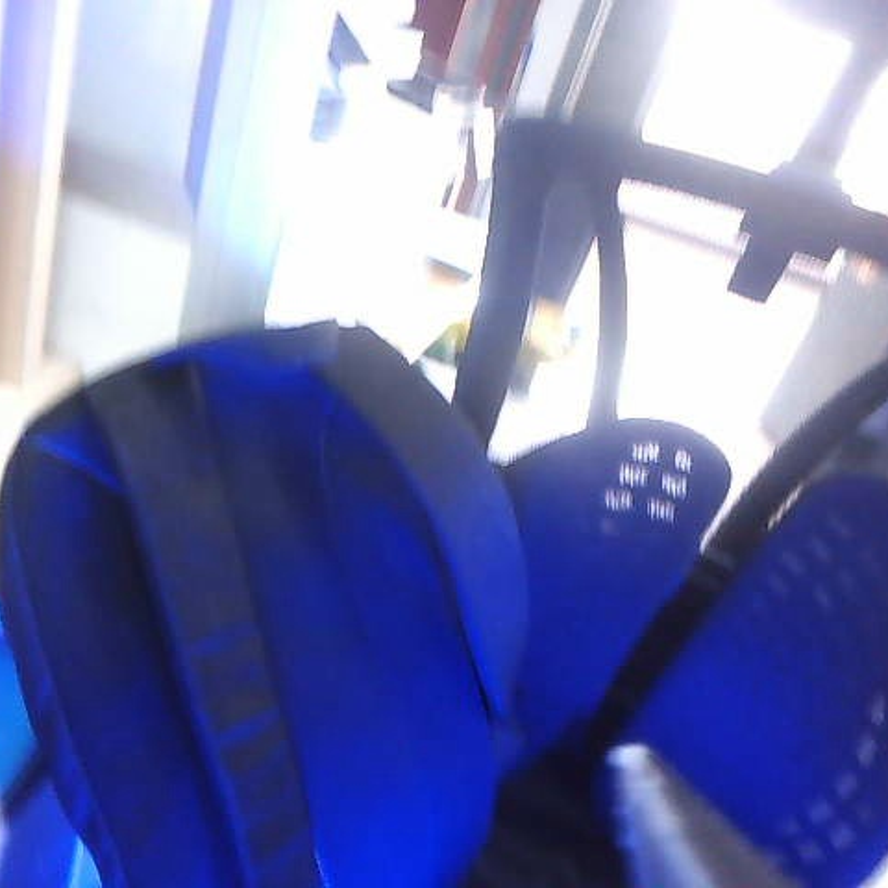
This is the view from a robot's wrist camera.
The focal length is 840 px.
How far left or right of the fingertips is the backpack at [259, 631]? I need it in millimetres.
60 mm to the left or so.
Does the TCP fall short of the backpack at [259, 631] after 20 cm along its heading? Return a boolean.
True
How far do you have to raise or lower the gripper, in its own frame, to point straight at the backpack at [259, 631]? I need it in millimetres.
It's 227 mm down.
